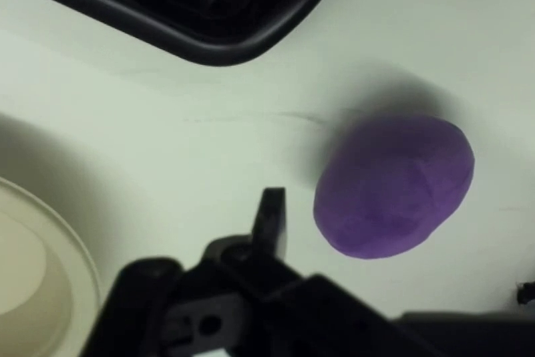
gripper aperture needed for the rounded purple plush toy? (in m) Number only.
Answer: 0.086
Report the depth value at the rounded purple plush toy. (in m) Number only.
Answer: 0.230
